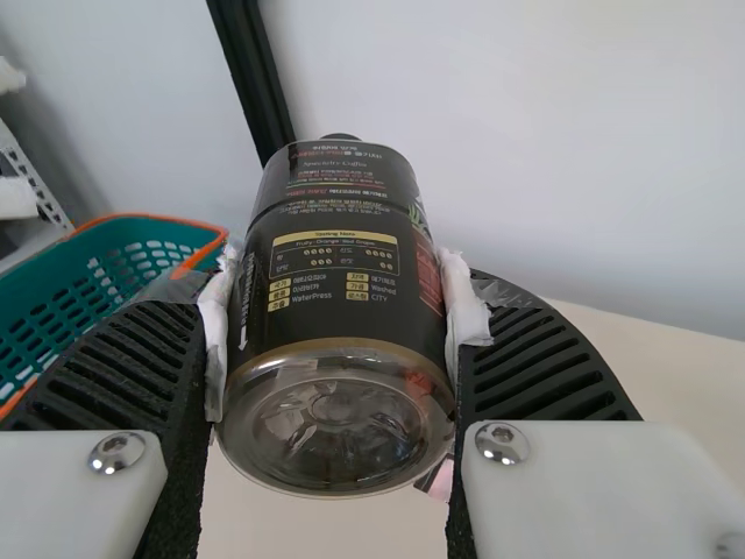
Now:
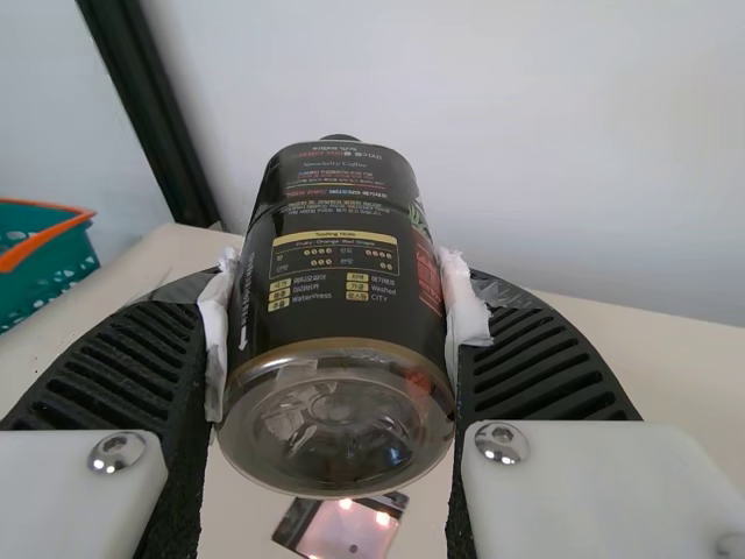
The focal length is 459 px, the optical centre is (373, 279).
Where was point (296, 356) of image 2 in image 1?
moved
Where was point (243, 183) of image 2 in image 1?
hidden
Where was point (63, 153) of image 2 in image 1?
[188, 176]
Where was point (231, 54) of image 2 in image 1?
[351, 115]
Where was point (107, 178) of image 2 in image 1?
[225, 198]
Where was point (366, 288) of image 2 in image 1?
moved
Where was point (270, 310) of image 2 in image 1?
on the gripper
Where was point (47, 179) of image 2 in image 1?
[168, 195]
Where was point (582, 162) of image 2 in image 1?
[639, 212]
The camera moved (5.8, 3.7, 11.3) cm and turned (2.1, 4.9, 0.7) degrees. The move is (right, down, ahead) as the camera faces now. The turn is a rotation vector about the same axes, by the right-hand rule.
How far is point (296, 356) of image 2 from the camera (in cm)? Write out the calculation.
In image 1: it moved, so can't triangulate
Depth ≈ 8.7 cm
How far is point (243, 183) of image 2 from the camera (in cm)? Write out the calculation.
In image 1: hidden, so can't triangulate
Depth ≈ 51.3 cm
